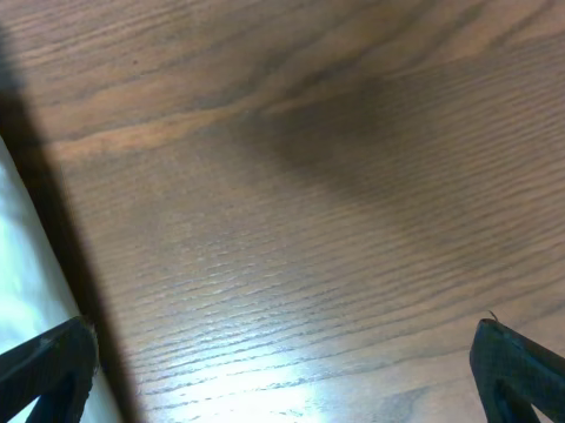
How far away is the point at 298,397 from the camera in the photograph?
0.737 feet

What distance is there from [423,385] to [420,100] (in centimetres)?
16.9

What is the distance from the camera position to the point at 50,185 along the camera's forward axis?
244mm

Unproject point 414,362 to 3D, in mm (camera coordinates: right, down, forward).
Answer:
(77, 88, 221)

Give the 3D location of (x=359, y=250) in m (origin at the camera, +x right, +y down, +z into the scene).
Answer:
(0.046, 0.023, 0.227)

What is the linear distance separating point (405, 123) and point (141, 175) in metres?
0.166

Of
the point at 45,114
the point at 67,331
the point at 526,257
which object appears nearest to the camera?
the point at 67,331

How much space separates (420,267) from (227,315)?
0.118 metres

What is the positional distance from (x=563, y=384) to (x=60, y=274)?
0.250 meters

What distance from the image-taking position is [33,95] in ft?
0.814

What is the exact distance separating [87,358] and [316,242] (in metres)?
0.154

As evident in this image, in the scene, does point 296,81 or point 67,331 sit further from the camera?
point 296,81

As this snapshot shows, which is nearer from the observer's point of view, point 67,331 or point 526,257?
point 67,331

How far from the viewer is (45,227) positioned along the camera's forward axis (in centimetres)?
24.4

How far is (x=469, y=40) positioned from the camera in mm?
230

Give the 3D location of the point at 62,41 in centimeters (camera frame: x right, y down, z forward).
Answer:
(-14.5, -11.2, 24.9)

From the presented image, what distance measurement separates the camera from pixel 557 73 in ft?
0.738

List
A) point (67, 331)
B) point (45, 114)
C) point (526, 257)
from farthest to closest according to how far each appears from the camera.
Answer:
point (45, 114) > point (526, 257) > point (67, 331)

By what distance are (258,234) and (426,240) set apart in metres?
0.100

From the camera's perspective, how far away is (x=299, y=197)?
0.232 metres

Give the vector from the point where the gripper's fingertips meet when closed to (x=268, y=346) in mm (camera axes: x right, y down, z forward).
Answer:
(-8, 46, 133)

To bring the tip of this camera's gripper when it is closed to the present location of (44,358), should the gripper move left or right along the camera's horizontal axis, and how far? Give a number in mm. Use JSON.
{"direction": "left", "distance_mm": 47}

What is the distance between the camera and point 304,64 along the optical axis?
0.236 metres

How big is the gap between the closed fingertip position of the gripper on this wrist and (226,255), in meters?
0.142

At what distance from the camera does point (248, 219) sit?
0.765 ft

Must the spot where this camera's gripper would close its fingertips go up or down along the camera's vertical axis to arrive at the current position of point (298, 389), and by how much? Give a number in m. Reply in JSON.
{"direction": "down", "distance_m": 0.071}

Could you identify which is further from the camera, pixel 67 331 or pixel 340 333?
pixel 340 333
